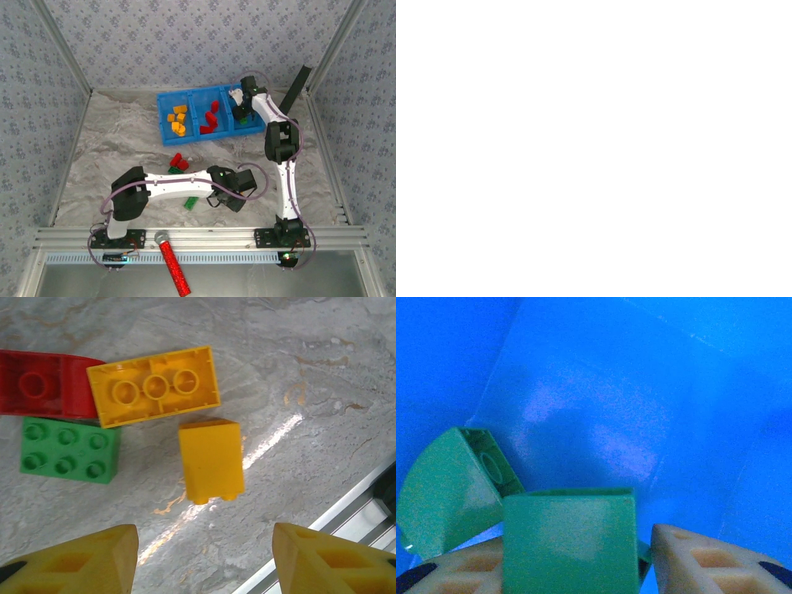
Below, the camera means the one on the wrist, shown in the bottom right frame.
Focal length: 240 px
<question>Is the curved green brick at (448, 495) or the square green brick at (569, 541) the nearer one? Use a full sentence.</question>
<answer>The curved green brick at (448, 495) and the square green brick at (569, 541) differ in depth, and the closer of them is the square green brick.</answer>
<question>What's the distance from my viewpoint to pixel (725, 410) (metres)? Use a full sentence.</question>
<answer>As far as I can tell, pixel (725, 410) is 0.114m from the camera.</answer>
<question>Camera distance of the blue tray wall at (600, 390) (metres)? Use a full sentence.</question>
<answer>The blue tray wall at (600, 390) appears at a camera distance of 0.106m.</answer>
<question>How far is pixel (670, 321) from where the picture was taken (metres)? Use a full sentence.</question>
<answer>The distance from the camera to pixel (670, 321) is 0.106m.</answer>
<question>Depth to pixel (425, 556), please. [metres] Use a full sentence.</question>
<answer>From the viewpoint of this photo, pixel (425, 556) is 0.082m away.</answer>
<question>Give me the depth of pixel (433, 549). [metres] Use a full sentence.</question>
<answer>As far as I can tell, pixel (433, 549) is 0.081m from the camera.</answer>
